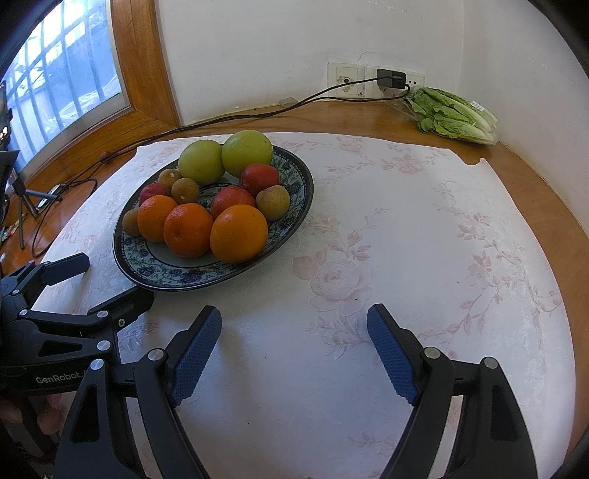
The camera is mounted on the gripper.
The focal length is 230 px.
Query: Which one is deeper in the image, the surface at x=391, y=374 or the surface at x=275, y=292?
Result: the surface at x=275, y=292
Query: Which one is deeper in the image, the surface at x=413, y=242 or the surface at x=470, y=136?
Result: the surface at x=470, y=136
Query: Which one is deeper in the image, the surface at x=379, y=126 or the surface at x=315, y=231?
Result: the surface at x=379, y=126
